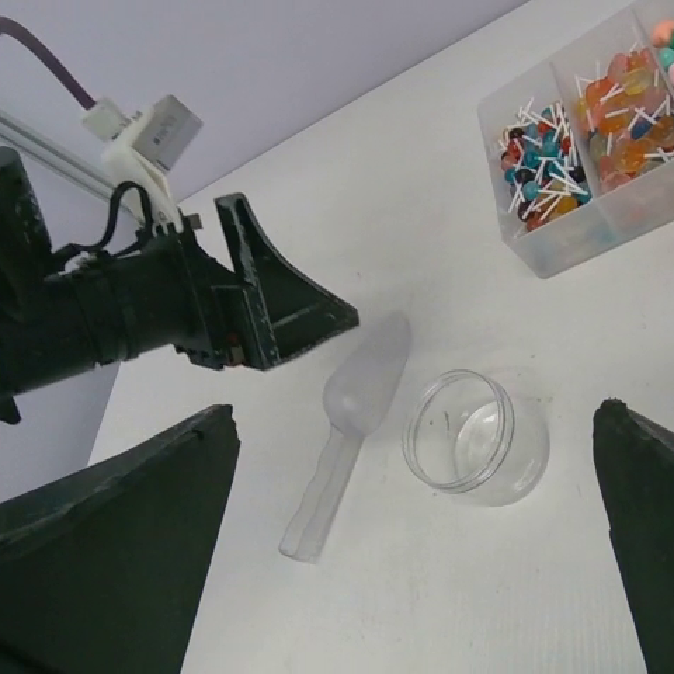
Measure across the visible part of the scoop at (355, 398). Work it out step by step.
Actual size ≈ 23.9 cm
Endpoints: (282, 554), (396, 314)
Apparent size = √((396 − 282)² + (554 − 314)²) = 266 px
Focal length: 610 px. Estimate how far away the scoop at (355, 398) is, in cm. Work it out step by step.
Distance = focal length × actual size ÷ apparent size = 610 × 23.9 ÷ 266 = 54.8 cm
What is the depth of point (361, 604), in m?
0.465
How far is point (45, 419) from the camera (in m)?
0.862
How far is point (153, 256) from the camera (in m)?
0.336
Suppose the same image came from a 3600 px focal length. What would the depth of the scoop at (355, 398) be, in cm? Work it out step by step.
Distance = focal length × actual size ÷ apparent size = 3600 × 23.9 ÷ 266 = 323.5 cm
